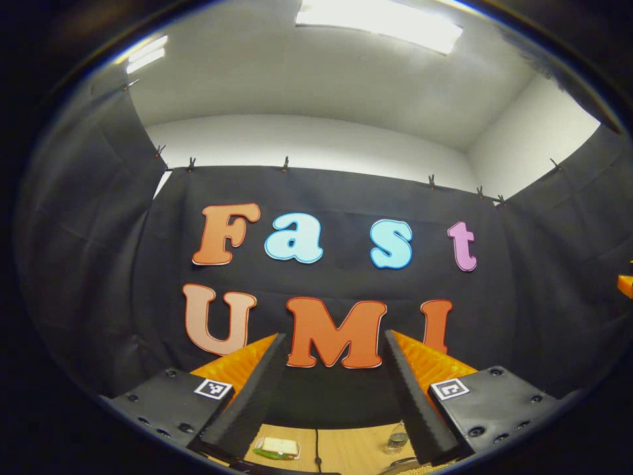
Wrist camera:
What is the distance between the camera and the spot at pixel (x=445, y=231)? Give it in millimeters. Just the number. 805
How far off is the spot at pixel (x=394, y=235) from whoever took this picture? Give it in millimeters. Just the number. 803
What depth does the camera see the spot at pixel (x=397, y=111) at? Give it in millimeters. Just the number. 1682
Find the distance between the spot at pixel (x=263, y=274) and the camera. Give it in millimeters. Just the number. 734
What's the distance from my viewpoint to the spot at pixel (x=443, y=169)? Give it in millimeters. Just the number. 1823
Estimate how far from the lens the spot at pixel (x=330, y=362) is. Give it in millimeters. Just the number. 612
